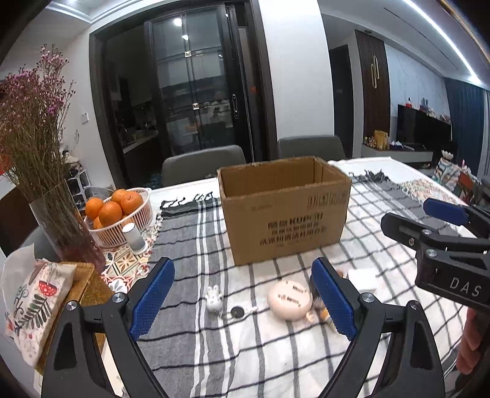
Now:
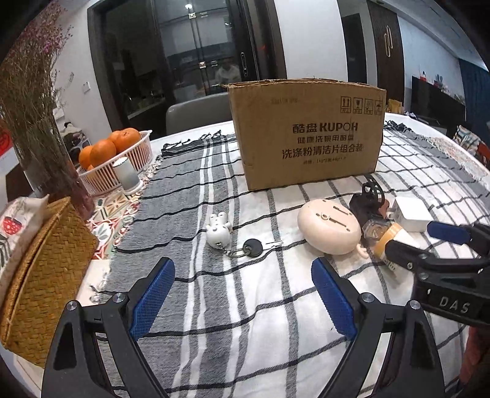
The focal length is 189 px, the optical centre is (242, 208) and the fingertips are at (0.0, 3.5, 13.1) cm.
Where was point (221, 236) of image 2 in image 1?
[216, 306]
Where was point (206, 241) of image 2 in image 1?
[206, 307]
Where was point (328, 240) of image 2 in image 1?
[285, 312]
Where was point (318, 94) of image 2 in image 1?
[289, 199]
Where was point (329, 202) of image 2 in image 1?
[291, 283]
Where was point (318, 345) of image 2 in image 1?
[277, 373]
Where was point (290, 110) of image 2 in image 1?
[266, 214]
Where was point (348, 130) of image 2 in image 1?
[314, 220]
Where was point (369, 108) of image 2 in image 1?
[334, 200]
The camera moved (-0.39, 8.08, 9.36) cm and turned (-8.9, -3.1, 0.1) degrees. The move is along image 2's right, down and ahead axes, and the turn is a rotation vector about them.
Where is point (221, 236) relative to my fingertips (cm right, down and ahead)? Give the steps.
Same point in image 1: (216, 306)
Lens distortion: too large to triangulate
Depth by eye ≈ 19.3 cm
Right of the camera ≈ -2.2 cm
Down from the camera ≈ 3.0 cm
From the fingertips = (right, down, depth) - fingertips = (-2.2, 3.0, 19.3) - (0.0, 3.5, 13.1) = (-2.2, -0.5, 6.2) cm
Between the fingers? no
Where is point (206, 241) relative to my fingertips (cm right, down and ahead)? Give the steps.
Same point in image 1: (206, 307)
Lens distortion: too large to triangulate
Depth by eye ≈ 20.6 cm
Right of the camera ≈ -4.1 cm
Down from the camera ≈ 3.7 cm
From the fingertips = (right, down, depth) - fingertips = (-4.1, 3.7, 20.6) - (0.0, 3.5, 13.1) = (-4.1, 0.2, 7.5) cm
Between the fingers? no
